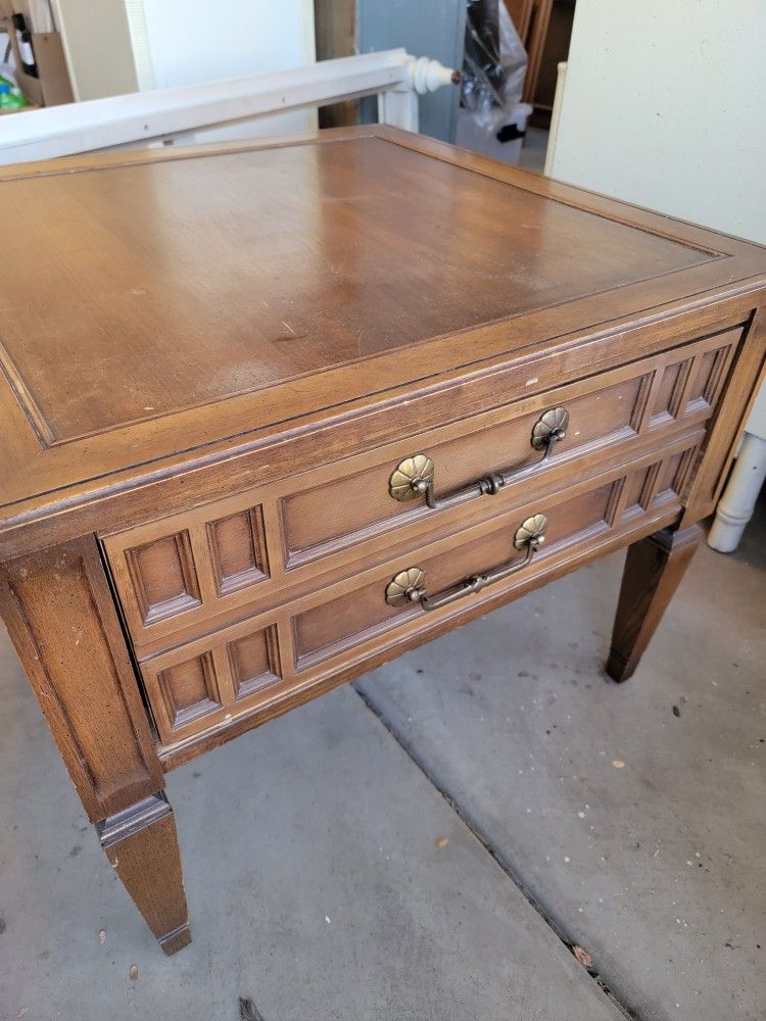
Of the two, the upper drawer at (370, 482) and the tapered table leg at (648, 594), the farther is the tapered table leg.
To fit around the raised square panel at (163, 577), the fingers should spread 5.7 centimeters.
In reality, the tapered table leg at (648, 594) is 5.4 centimeters wide.
Measured from the camera, the brass drawer pull at (488, 485) is 83.8 centimeters away.
The distance from the camera to the lower drawer at (377, 624) comes out to 89.6 centimeters.
